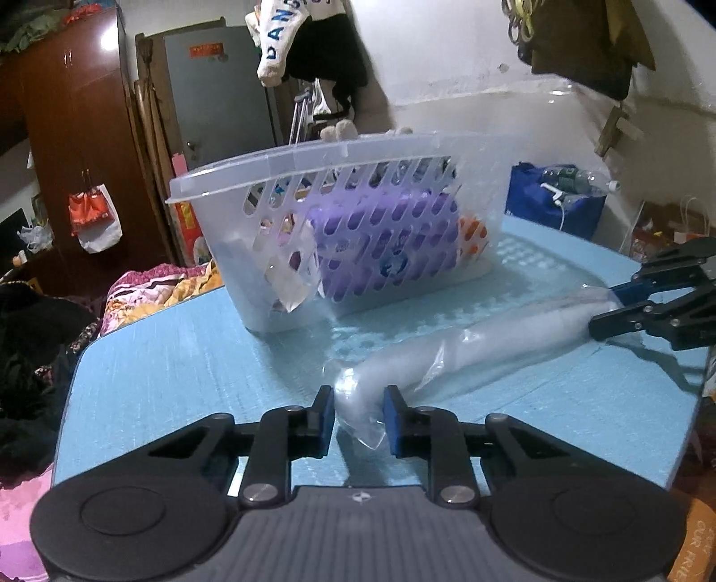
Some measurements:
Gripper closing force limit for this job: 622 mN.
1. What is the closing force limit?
622 mN
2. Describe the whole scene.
A cluttered room has a light blue table with a translucent basket holding a purple item and other things. Two black grippers, one in the foreground and one at the right, are at either end of a long clear plastic bag. Behind the table are a brown wardrobe, a grey door, hanging clothes and a blue bag.
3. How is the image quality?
Fairly clear, slightly soft and grainy
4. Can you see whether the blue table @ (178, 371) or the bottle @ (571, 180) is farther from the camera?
The bottle.
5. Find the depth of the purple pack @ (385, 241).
243 millimetres.
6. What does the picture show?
Black gripper jaws hold one end of a clear plastic bag on a light blue table, with a white plastic basket behind it.
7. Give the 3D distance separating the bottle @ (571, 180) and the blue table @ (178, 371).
834 millimetres.
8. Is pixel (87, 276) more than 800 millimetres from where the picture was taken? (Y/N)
Y.
